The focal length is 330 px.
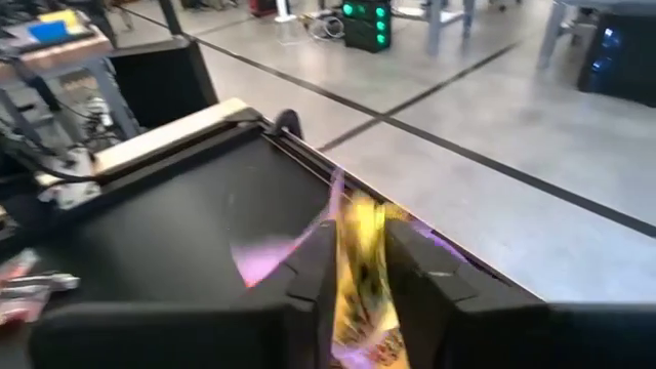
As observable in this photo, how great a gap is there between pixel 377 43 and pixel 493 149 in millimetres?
1870

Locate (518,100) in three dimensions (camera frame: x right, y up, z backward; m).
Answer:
(1.316, 0.562, -2.275)

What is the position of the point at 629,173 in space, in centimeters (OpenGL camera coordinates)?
(147.3, 4.3, -160.3)

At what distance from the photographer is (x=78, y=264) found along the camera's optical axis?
0.420m

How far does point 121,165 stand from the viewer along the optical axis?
563 mm

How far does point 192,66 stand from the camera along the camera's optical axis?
90.87 inches

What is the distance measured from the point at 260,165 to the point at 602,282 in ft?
4.338

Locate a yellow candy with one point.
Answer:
(361,246)

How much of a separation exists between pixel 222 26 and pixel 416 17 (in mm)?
2907

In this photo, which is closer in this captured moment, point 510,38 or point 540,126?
point 540,126

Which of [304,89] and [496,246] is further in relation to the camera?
[304,89]

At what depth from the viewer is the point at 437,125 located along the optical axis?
214.9 cm

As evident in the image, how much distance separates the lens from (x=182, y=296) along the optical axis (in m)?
0.367

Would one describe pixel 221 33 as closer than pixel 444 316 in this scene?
No

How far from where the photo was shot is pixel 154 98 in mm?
2334

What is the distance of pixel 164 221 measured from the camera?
0.465m

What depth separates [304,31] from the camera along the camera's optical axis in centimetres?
414.7

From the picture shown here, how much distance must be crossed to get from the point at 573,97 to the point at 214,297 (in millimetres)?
2668
